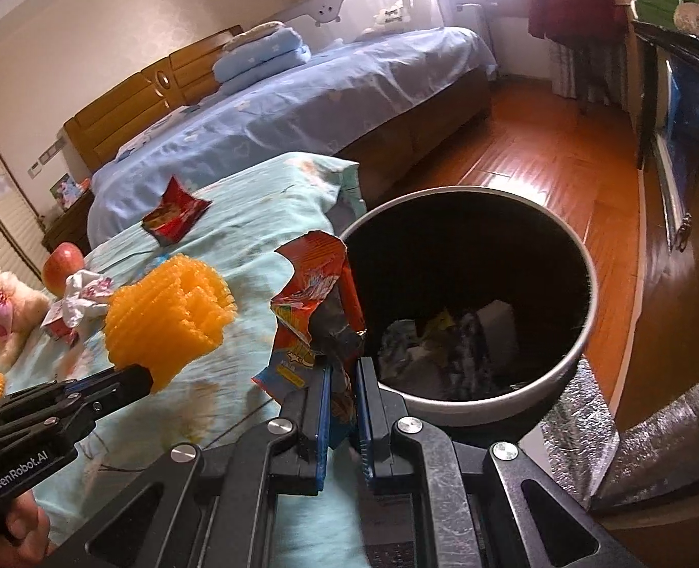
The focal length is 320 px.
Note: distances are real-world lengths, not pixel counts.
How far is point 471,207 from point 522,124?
1449mm

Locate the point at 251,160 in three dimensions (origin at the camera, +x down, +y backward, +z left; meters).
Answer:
(-0.275, -0.639, 0.215)

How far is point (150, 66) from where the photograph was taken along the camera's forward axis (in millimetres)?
1666

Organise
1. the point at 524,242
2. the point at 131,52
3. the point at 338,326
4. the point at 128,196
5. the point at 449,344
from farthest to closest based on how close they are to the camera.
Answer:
1. the point at 131,52
2. the point at 128,196
3. the point at 449,344
4. the point at 524,242
5. the point at 338,326

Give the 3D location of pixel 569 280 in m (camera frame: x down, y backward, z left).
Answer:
(-0.002, -0.194, -0.164)

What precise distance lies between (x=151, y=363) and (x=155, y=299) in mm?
35

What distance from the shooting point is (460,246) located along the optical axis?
29.4 cm

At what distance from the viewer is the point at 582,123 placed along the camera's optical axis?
115.7 centimetres

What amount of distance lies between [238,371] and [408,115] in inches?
40.88

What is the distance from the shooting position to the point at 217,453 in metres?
0.068

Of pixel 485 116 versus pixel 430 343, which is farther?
pixel 485 116

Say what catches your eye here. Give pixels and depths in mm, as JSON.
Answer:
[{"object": "round black trash bin", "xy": [583, 327], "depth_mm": 144}, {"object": "bed", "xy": [306, 100], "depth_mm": 683}]

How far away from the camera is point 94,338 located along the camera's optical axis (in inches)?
10.06

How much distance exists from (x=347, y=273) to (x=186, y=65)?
9.290 ft

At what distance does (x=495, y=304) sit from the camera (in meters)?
0.305

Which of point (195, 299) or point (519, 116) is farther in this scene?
point (519, 116)

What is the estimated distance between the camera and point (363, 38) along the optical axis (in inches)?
60.77

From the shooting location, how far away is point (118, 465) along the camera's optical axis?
5.65 inches
